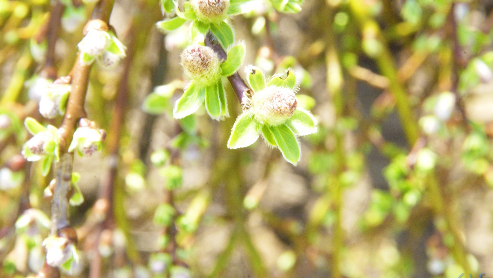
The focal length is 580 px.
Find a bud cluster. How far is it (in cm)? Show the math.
Location: (55, 98)
Opposite edges: (45, 117), (67, 76)
Apparent span = √((67 − 45)² + (117 − 76)²) = 47 px
Physical span ≈ 1.2 cm
Distance = focal length × physical span ÷ apparent span = 580 × 1.2 ÷ 47 = 14.8 cm
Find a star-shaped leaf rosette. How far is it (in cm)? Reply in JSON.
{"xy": [210, 8], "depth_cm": 12.4}
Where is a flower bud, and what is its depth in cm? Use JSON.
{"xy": [273, 105], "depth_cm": 12.0}
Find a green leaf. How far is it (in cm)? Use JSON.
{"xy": [286, 143], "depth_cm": 12.8}
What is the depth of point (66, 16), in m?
0.19
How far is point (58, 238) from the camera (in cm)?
14.5
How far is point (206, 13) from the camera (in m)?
0.12
